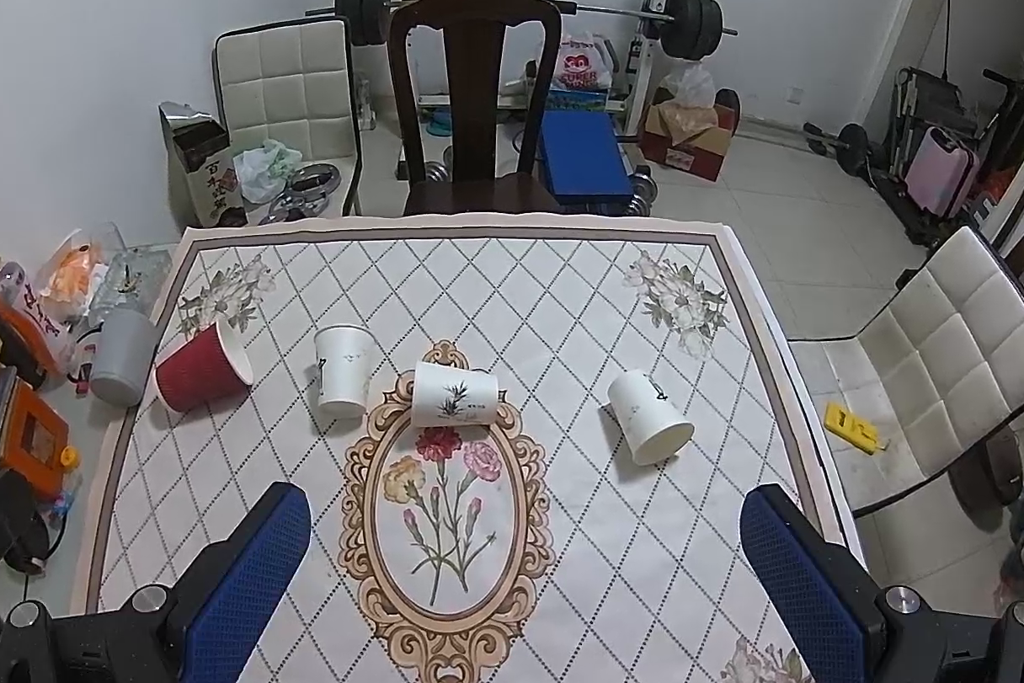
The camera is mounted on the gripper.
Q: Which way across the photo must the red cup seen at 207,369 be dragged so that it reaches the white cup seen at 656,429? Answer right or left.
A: right
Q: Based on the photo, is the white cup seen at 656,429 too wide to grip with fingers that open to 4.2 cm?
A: yes
